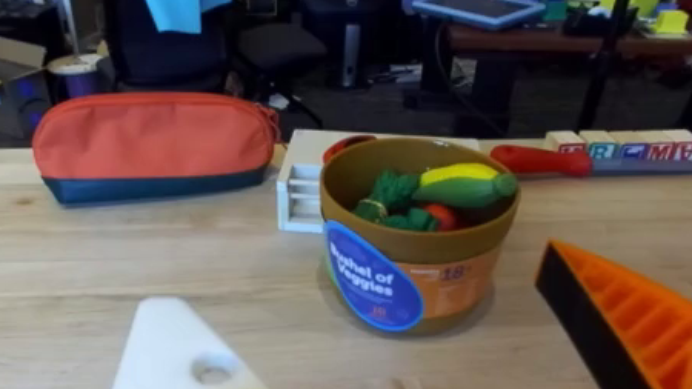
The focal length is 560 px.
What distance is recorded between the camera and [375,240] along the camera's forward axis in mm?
357

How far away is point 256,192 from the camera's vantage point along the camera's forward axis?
0.575m

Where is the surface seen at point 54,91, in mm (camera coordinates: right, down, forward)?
(-1557, -554, 2875)

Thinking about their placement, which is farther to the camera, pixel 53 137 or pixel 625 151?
pixel 625 151

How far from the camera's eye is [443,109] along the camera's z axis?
3051mm

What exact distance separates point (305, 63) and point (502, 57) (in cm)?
123.7

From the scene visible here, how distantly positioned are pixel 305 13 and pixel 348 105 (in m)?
0.538

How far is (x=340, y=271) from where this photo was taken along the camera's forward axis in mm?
398

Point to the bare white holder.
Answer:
[188,380]

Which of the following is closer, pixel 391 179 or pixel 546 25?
pixel 391 179

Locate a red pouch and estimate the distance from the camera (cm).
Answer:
(157, 142), 53.8 cm

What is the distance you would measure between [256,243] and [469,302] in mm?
195

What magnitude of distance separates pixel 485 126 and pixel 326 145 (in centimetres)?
123.8

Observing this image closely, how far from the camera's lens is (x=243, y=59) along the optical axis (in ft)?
8.096

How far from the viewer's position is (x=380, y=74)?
3.427m

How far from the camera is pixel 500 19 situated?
1503 mm

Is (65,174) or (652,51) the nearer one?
(65,174)

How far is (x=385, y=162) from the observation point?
468 millimetres

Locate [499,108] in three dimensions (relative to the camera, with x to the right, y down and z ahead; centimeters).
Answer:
(42.8, -24.2, 166.3)

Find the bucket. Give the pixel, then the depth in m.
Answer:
[409,272], 0.363 m
